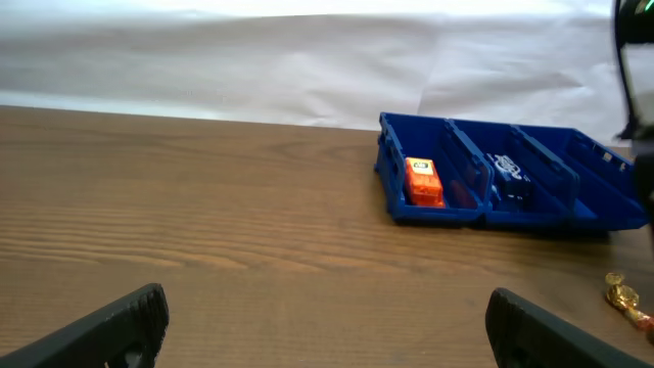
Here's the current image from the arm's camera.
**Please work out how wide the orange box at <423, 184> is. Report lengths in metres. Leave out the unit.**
0.042

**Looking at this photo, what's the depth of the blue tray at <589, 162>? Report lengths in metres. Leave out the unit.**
0.448

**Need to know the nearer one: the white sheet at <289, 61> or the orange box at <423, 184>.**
orange box

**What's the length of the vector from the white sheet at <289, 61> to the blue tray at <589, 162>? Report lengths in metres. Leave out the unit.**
0.469

